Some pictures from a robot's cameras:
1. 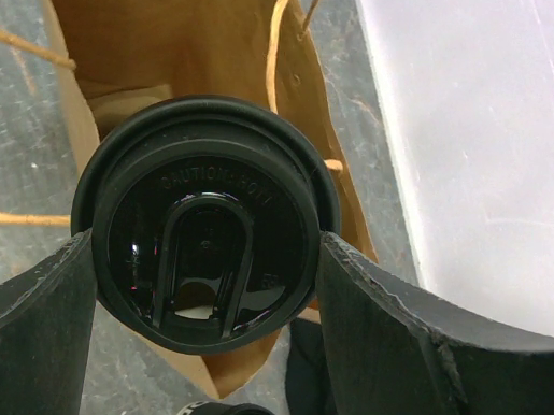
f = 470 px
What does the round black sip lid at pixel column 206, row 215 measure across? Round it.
Around 8 centimetres

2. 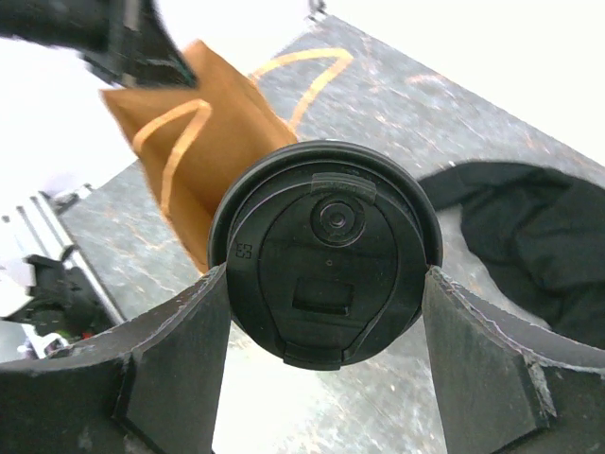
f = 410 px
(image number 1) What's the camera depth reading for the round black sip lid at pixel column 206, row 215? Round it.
Around 14 centimetres

